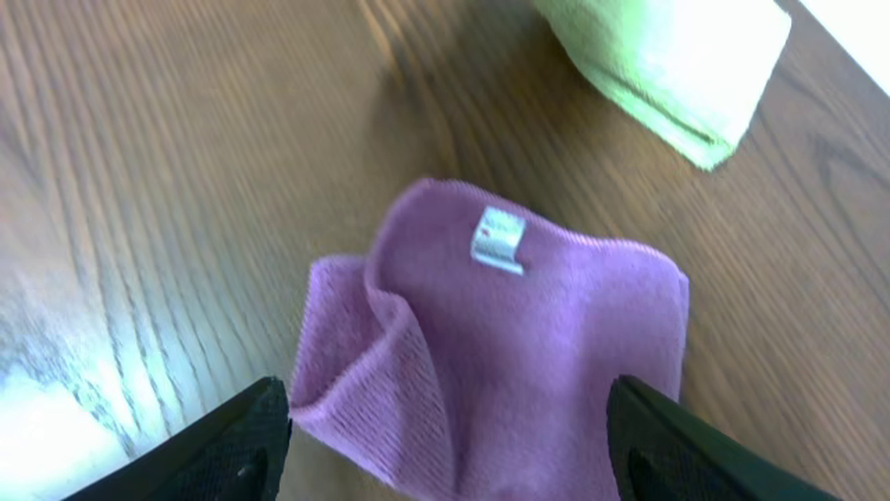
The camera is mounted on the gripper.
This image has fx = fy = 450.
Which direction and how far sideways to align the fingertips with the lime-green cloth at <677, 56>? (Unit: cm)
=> My estimate is 13.7 centimeters right.
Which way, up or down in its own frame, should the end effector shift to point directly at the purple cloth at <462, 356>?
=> The gripper should go down.
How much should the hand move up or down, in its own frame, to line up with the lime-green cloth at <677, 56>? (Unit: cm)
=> Move the gripper 6.5 centimeters up.
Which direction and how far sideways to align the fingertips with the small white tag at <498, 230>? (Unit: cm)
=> My estimate is 2.5 centimeters right.
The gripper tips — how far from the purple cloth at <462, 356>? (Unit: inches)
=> Looks like 3.6 inches.
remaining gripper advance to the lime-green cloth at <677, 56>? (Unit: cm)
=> 21.3 centimeters from the fingertips.
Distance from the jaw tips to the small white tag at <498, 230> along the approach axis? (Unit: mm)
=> 114 millimeters more.
